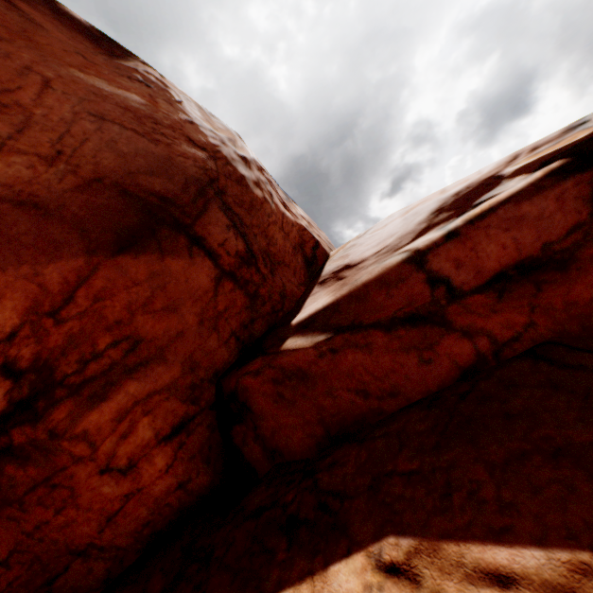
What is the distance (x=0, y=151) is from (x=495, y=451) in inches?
291

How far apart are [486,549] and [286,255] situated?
614 cm

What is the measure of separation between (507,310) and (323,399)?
2984 mm

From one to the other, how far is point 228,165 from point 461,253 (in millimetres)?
5034

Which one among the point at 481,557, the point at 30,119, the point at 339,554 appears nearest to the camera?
the point at 481,557

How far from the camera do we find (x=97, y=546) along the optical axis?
4.71 metres

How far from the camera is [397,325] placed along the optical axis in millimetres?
4767

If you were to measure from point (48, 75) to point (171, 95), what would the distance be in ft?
8.07

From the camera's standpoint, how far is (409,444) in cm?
370

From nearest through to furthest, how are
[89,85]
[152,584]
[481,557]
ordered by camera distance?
[481,557]
[152,584]
[89,85]

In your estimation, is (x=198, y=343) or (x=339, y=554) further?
(x=198, y=343)

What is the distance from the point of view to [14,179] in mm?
4235

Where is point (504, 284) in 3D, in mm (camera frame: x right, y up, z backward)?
(3110, 184, -4498)

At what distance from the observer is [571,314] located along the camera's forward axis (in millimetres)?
4015

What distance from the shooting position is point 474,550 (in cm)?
259

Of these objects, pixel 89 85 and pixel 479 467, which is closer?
pixel 479 467

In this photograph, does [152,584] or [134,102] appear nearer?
[152,584]

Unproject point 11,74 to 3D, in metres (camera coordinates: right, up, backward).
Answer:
(-4.70, 3.67, -5.02)

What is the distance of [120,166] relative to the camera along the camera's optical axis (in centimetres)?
501

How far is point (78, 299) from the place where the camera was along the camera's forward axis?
13.5 ft

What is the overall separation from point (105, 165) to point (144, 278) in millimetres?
2002

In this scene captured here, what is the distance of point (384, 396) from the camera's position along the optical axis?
449 centimetres

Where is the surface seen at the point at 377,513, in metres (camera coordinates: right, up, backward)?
(0.87, -2.32, -3.24)
